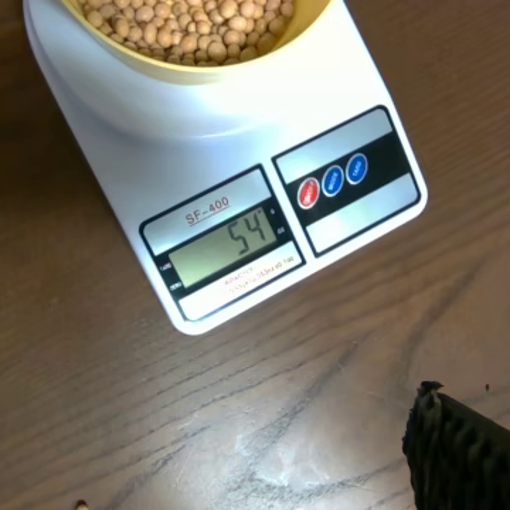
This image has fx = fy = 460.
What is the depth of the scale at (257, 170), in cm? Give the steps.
Real span ≈ 14.9 cm
Opposite edges: (97, 175), (362, 42)
Apparent span = √((362 - 97)² + (175 - 42)²) = 297 px
Depth = focal length × real span / apparent span = 460 × 14.9 / 297 = 23.1 cm
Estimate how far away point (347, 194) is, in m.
0.235
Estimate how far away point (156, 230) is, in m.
0.218
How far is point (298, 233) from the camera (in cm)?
23.2
